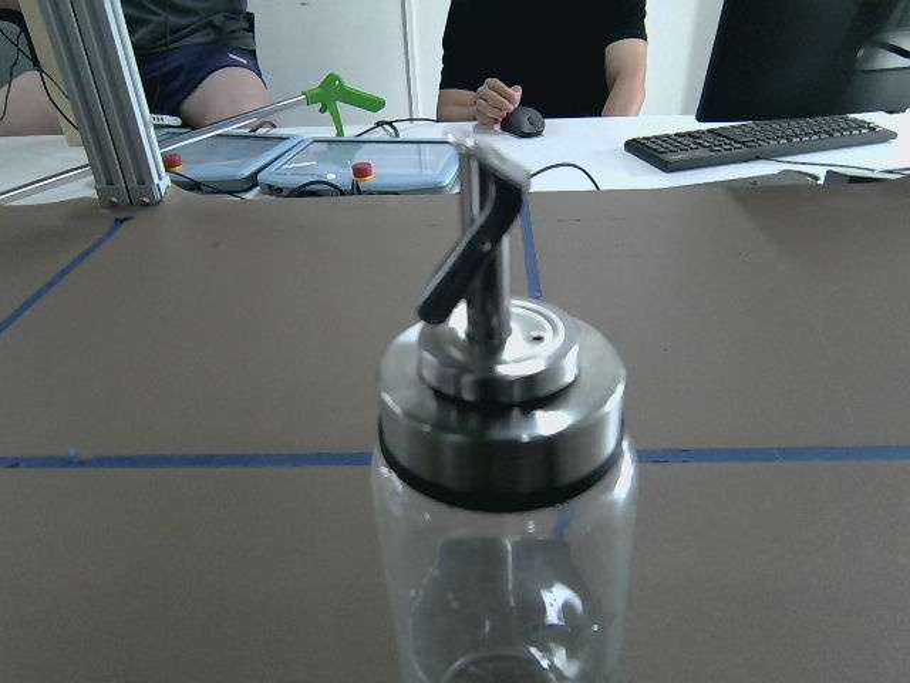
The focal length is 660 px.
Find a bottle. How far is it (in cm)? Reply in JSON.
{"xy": [506, 470], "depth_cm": 11.8}
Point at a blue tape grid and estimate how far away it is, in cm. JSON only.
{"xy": [832, 454], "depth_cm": 34.6}
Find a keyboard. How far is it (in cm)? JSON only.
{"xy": [754, 141], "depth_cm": 107.9}
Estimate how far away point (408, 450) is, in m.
0.12
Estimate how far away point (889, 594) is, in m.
0.27
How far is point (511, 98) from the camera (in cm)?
123.0
